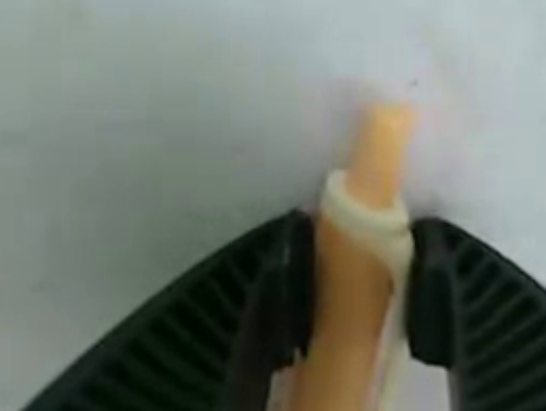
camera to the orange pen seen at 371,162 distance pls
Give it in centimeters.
14.0 cm
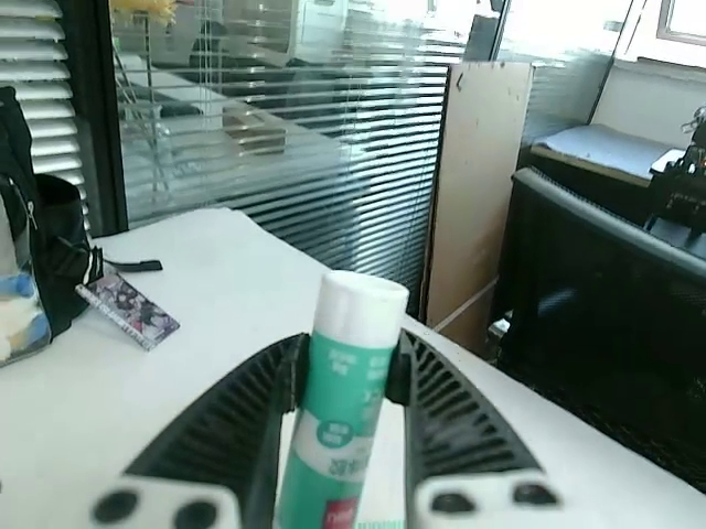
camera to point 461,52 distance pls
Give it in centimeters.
116.0 cm
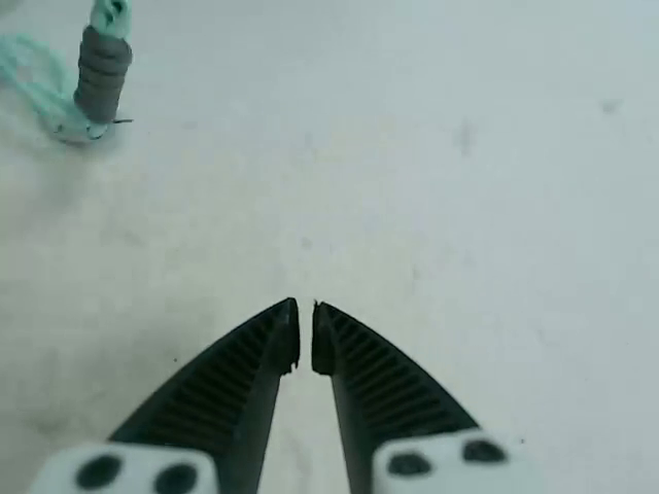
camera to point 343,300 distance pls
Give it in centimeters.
24.2 cm
